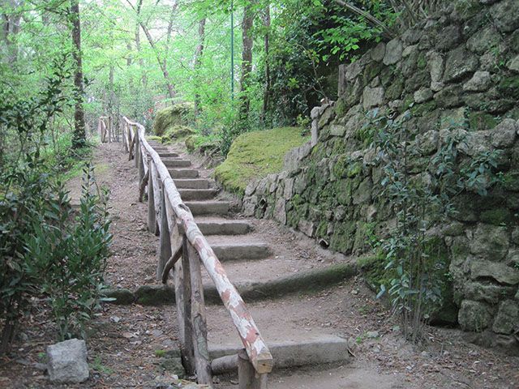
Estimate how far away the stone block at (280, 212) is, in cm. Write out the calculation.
Opposite edges: (280, 197), (282, 224)
Real span ≈ 36.8 cm
Apparent span = √((282 - 280)² + (224 - 197)²) = 27 px
Focal length ≈ 460 px
Distance = focal length × real span / apparent span = 460 × 36.8 / 27 = 627.0 cm
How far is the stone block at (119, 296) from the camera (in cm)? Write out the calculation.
Opposite edges: (103, 294), (133, 294)
Real span ≈ 26.9 cm
Apparent span = 133 - 103 = 30 px
Distance = focal length × real span / apparent span = 460 × 26.9 / 30 = 412.5 cm
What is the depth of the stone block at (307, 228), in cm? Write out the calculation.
Opposite edges: (301, 219), (313, 236)
Real span ≈ 26.2 cm
Apparent span = √((313 - 301)² + (236 - 219)²) = 21 px
Distance = focal length × real span / apparent span = 460 × 26.2 / 21 = 573.9 cm
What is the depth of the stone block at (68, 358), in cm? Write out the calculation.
Opposite edges: (68, 339), (68, 383)
Real span ≈ 25.3 cm
Apparent span = 383 - 339 = 44 px
Distance = focal length × real span / apparent span = 460 × 25.3 / 44 = 264.5 cm
